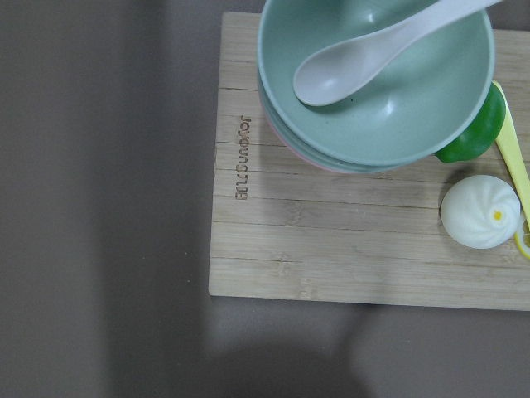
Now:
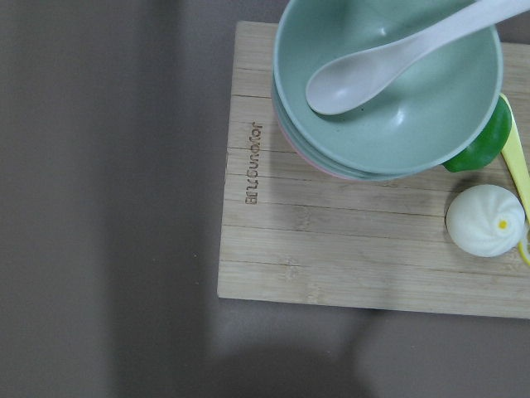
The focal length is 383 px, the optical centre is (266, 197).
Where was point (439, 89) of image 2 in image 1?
[430, 78]
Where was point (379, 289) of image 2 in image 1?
[373, 284]
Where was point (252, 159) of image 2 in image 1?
[241, 154]
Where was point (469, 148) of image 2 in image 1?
[461, 137]
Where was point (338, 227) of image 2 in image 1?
[330, 221]
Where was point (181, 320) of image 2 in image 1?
[173, 319]
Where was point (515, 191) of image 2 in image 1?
[510, 182]
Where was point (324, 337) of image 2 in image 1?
[318, 333]
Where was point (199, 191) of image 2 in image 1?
[189, 187]
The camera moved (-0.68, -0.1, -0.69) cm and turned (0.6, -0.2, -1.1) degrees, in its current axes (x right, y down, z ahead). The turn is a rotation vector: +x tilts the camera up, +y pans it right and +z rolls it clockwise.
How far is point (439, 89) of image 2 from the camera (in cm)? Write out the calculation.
Match in image 1: (430, 78)
Lens distortion: small
Without the rotation = (430, 78) rotated by (-0.6, 0.2, 1.1) degrees = (433, 85)
Disparity in x = 433 − 439 = -6 px, too small to triangulate
Estimated depth ≈ 26.3 cm
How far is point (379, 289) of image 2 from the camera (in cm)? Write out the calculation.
Match in image 1: (373, 284)
Lens distortion: small
Without the rotation = (373, 284) rotated by (-0.6, 0.2, 1.1) degrees = (373, 290)
Disparity in x = 373 − 379 = -6 px, too small to triangulate
Estimated depth ≈ 33.3 cm
